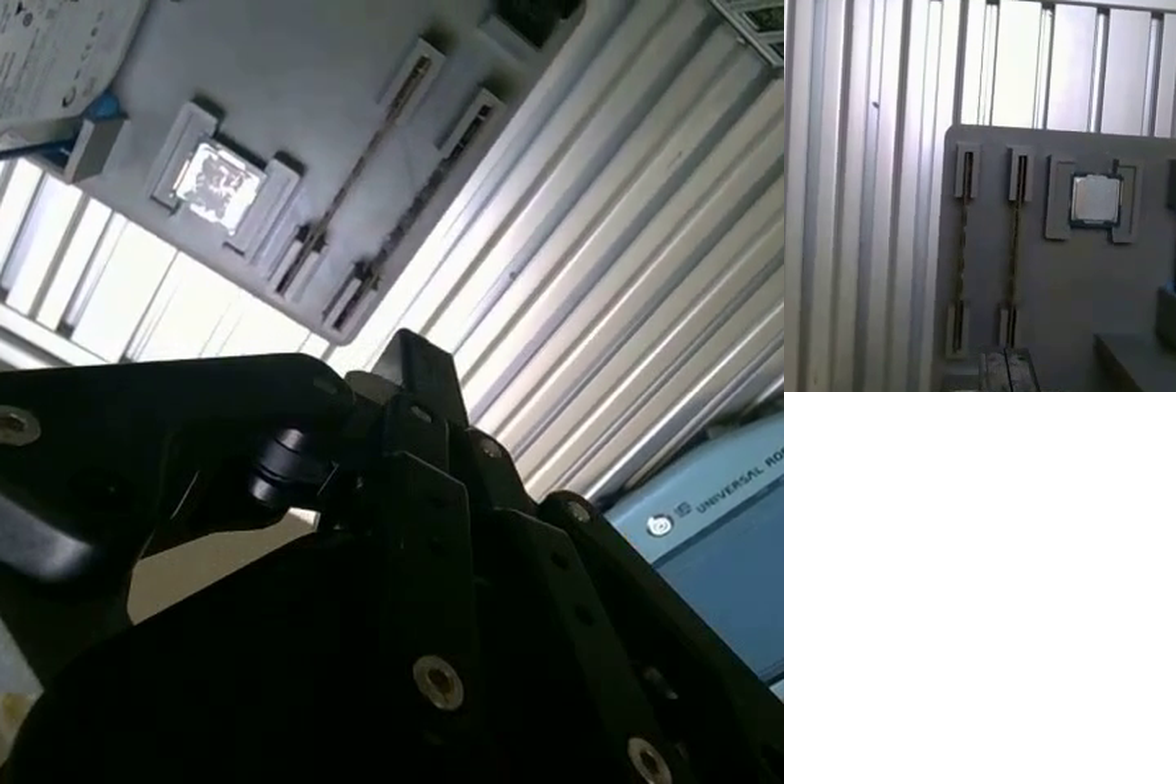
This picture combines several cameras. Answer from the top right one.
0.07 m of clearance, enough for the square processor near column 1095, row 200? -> yes
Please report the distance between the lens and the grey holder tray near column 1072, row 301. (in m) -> 0.374 m
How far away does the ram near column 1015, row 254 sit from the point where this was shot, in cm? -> 36.6 cm
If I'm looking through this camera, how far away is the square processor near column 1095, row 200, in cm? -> 35.9 cm
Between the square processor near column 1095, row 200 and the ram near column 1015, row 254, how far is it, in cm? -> 6.7 cm
